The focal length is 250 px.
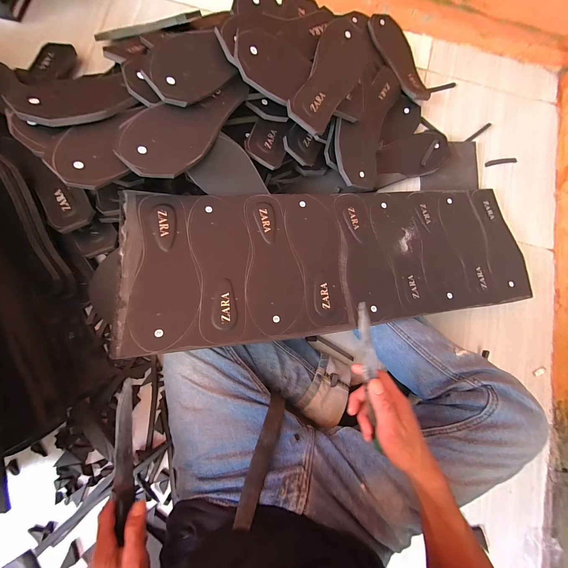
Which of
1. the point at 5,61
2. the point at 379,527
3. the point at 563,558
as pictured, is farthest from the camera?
the point at 5,61

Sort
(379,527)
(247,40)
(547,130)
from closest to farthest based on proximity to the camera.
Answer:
(379,527) < (247,40) < (547,130)

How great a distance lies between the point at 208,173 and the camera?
1.456 ft

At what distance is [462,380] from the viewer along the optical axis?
0.394 m

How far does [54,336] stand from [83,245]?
18.0 centimetres

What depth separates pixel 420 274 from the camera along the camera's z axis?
493mm

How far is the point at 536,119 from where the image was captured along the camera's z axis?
0.656 m

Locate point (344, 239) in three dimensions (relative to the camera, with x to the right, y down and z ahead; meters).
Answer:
(0.115, -0.083, 0.477)

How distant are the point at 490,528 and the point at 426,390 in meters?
0.372

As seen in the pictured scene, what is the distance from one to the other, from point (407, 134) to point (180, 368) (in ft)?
2.268

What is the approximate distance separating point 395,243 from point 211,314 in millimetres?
377

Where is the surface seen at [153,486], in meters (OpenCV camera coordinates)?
(-0.247, 0.384, 0.479)

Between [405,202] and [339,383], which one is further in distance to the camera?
[405,202]

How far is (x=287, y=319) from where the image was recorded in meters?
0.412

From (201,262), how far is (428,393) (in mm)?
432

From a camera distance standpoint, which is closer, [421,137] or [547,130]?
[421,137]

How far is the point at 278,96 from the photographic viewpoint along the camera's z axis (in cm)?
43.2

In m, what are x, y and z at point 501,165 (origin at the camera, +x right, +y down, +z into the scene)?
(0.542, -0.296, 0.628)

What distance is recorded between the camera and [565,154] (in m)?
0.628

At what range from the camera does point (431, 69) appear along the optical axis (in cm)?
64.6

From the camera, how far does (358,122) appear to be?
1.676ft

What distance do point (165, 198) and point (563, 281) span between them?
0.864 meters

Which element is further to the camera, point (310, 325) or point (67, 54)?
point (67, 54)
